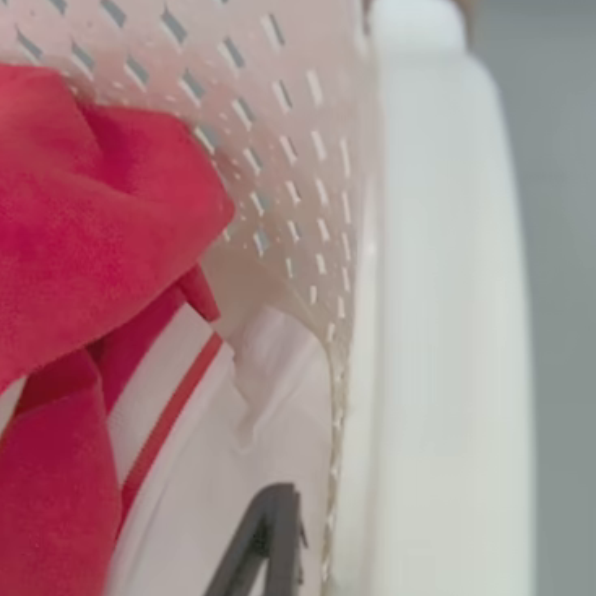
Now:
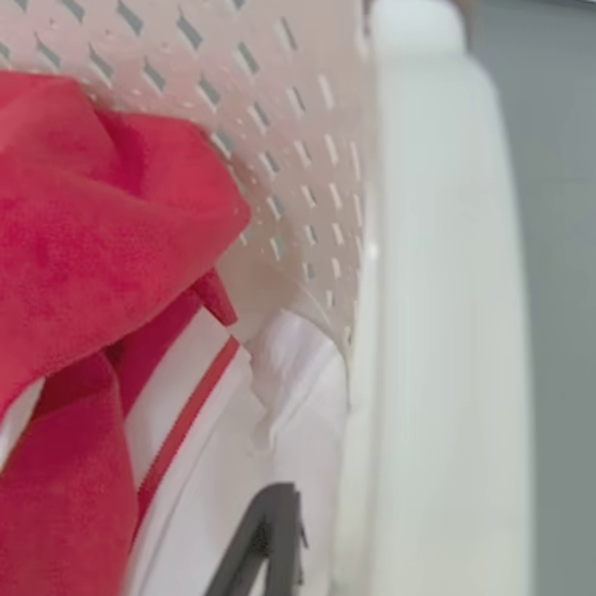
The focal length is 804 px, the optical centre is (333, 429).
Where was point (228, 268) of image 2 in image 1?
[211, 264]
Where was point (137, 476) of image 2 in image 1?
[120, 473]
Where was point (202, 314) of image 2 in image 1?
[185, 310]
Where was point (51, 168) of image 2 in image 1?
[34, 161]
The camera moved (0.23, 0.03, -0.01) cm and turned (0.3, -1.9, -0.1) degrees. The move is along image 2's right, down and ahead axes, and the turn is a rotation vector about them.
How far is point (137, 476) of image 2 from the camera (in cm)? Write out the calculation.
Same point in image 1: (120, 473)
Lens distortion: small
With the camera's turn undone = (120, 473) rotated by (-0.3, 1.9, 0.1) degrees = (148, 477)
Parallax in x = 148 − 137 = 11 px
Pixels from centre = 148 − 333 = -185 px
Depth = (focal length × move right − pixels from centre × move ahead) / parallax = (804 × 0.23 − (-185) × (-0.01)) / 11 = (184.92 − 1.85) / 11 = 183.07 / 11 = 16.6 cm
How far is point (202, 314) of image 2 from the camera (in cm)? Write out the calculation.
Same point in image 1: (185, 310)
Lens distortion: small
With the camera's turn undone = (185, 310) rotated by (-0.3, 1.9, 0.1) degrees = (213, 315)
Parallax in x = 213 − 202 = 11 px
Pixels from centre = 213 − 333 = -120 px
Depth = (focal length × move right − pixels from centre × move ahead) / parallax = (804 × 0.23 − (-120) × (-0.01)) / 11 = (184.92 − 1.2) / 11 = 183.72 / 11 = 16.7 cm
